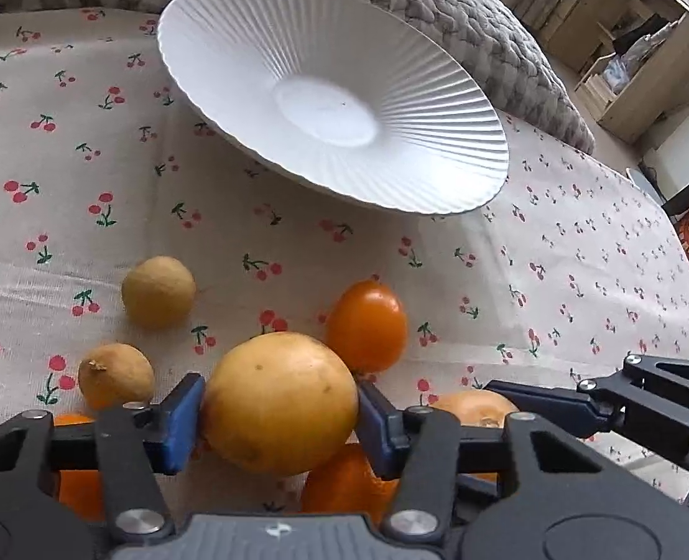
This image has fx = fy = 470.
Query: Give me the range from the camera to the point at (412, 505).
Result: Close to 6.6 cm.
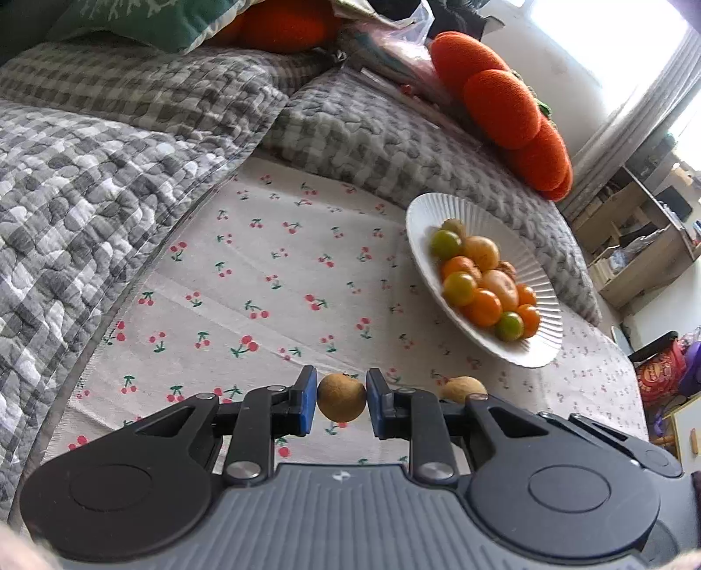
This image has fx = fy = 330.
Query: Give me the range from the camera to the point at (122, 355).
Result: Close to 16.5 cm.
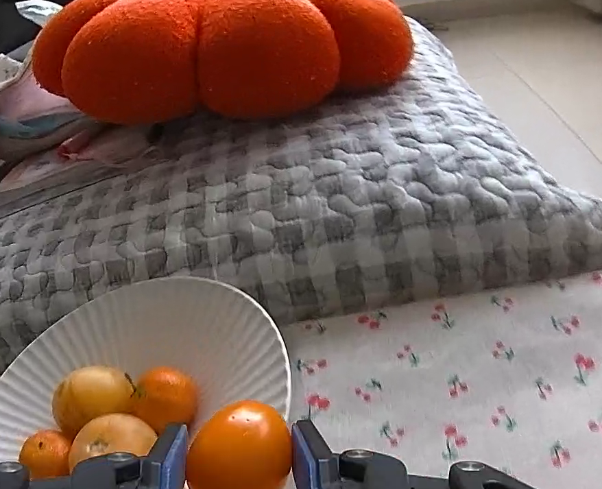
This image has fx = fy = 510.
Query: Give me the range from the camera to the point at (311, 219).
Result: Close to 31.8 cm.
